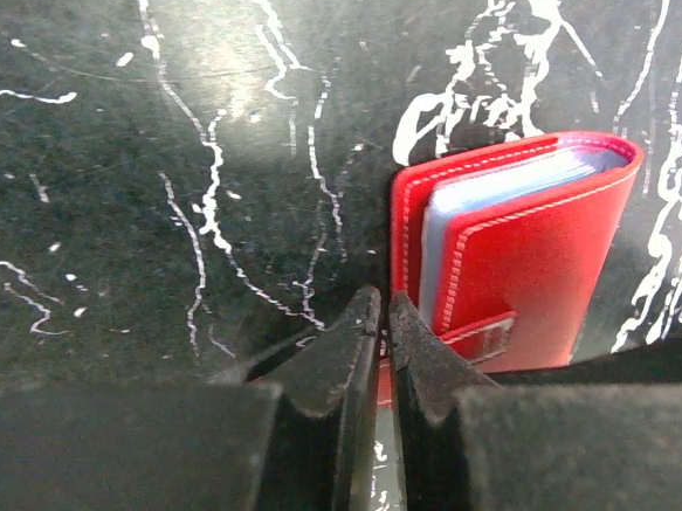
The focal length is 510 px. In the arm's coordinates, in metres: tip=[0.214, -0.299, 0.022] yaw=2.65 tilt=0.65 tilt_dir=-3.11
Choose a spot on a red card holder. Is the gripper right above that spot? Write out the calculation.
Red card holder: at (524, 247)
Spot straight below the gripper: (370, 283)
Gap right in the image ≈ 0.033 m
Gap up in the image ≈ 0.017 m
Image right, in the arm's axes = (cos(yaw), sin(yaw)) = (cos(2.65), sin(2.65)) = (-0.882, 0.472)
Image up, in the arm's axes = (-sin(yaw), cos(yaw)) = (-0.472, -0.882)
Move = gap right * image right + gap up * image up = 0.033 * (-0.882, 0.472) + 0.017 * (-0.472, -0.882) = (-0.037, 0.001) m
New position = tip + move = (0.214, -0.299) + (-0.037, 0.001) = (0.177, -0.298) m
Length of the move = sqrt((-0.037)^2 + 0.001^2) = 0.037 m
Lined up (within 0.02 m)? 0.037 >= 0.02, so no
